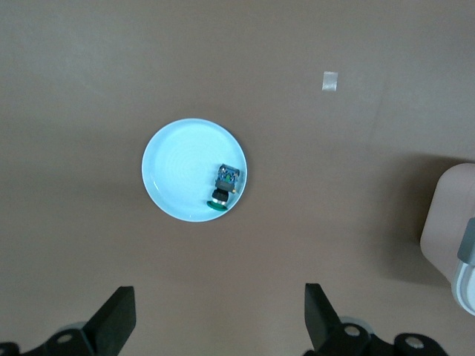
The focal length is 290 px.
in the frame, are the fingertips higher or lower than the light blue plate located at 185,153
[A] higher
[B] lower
[B] lower
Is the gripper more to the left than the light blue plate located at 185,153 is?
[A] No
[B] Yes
[A] No
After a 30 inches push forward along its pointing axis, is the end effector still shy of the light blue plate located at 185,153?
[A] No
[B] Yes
[A] No
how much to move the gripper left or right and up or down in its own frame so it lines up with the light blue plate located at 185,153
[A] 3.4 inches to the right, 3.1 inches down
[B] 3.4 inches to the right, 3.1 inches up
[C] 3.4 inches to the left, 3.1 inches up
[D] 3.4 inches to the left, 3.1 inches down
[C] 3.4 inches to the left, 3.1 inches up
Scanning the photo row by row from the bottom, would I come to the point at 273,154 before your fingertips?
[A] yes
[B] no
[B] no
